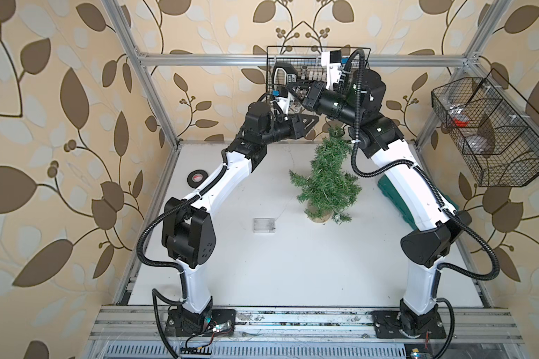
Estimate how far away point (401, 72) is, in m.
0.990
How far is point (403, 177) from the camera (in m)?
0.504
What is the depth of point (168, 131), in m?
1.202
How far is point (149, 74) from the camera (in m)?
1.003
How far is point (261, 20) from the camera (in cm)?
84.9
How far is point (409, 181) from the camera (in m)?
0.502
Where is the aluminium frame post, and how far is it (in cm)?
(166, 133), 120.2 cm
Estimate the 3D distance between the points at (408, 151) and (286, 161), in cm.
47.4
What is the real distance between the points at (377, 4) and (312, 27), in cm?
21.1
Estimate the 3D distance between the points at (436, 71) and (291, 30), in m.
0.580
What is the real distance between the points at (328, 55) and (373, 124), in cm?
19.4
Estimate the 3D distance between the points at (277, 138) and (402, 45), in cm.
60.1
